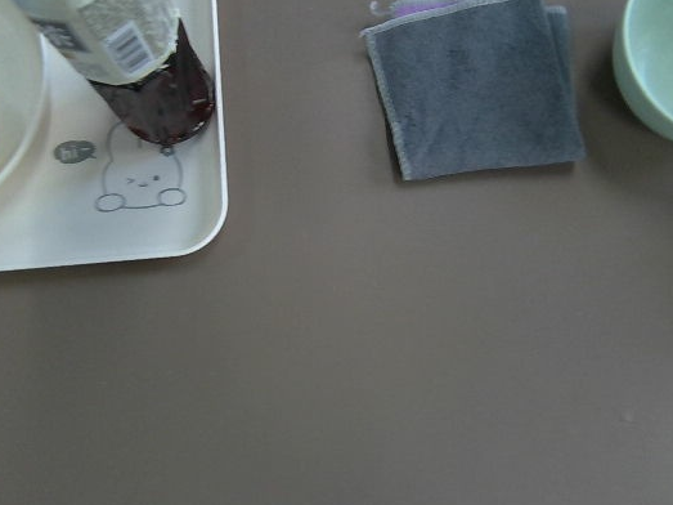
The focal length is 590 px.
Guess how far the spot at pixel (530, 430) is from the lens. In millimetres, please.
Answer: Roughly 389 millimetres
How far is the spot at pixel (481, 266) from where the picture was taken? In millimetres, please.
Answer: Roughly 397 millimetres
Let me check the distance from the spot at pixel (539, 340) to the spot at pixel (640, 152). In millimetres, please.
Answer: Roughly 152 millimetres
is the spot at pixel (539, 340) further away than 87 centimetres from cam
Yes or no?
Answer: No
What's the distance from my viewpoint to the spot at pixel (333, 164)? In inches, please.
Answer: Roughly 15.7 inches
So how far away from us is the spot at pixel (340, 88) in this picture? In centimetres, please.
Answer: Roughly 40.5 centimetres
